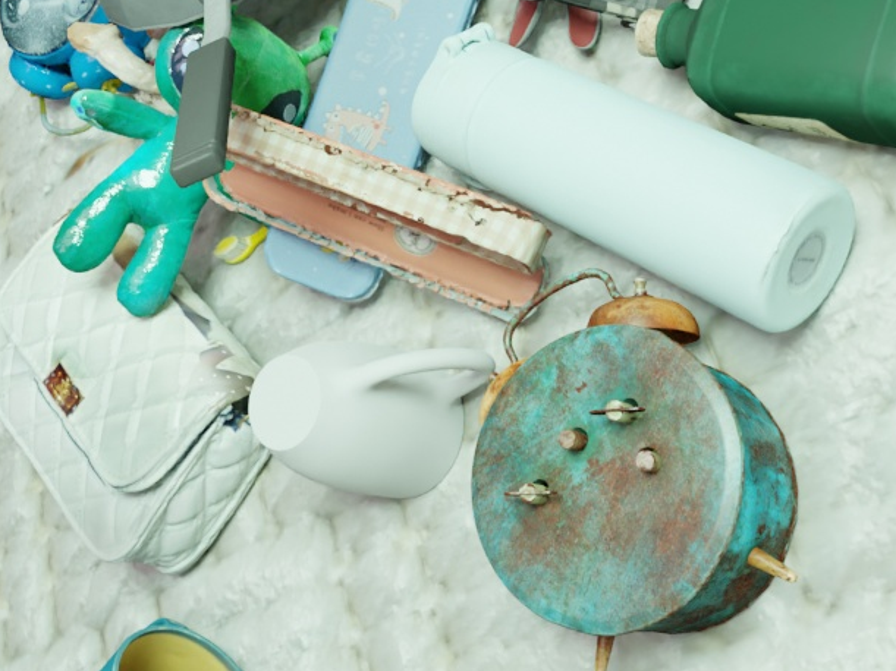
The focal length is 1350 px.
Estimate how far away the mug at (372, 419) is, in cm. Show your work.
Opposite edges: (247, 411), (465, 423)
Real span across the line of sight ≈ 10.1 cm
Span in pixels = √((465 - 247)² + (423 - 411)²) = 218 px
Distance = focal length × real span / span in pixels = 1350 × 10.1 / 218 = 62.5 cm
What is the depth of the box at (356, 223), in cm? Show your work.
Opposite edges: (228, 150), (543, 276)
Real span across the line of sight ≈ 16.1 cm
Span in pixels = √((543 - 228)² + (276 - 150)²) = 339 px
Distance = focal length × real span / span in pixels = 1350 × 16.1 / 339 = 64.1 cm
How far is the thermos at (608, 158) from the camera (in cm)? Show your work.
Opposite edges: (426, 69), (840, 275)
Real span across the line of sight ≈ 20.2 cm
Span in pixels = √((840 - 426)² + (275 - 69)²) = 462 px
Distance = focal length × real span / span in pixels = 1350 × 20.2 / 462 = 59.0 cm
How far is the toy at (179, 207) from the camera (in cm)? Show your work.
Opposite edges: (333, 30), (125, 310)
Real span across the line of sight ≈ 18.6 cm
Span in pixels = √((333 - 125)² + (310 - 30)²) = 349 px
Distance = focal length × real span / span in pixels = 1350 × 18.6 / 349 = 71.9 cm
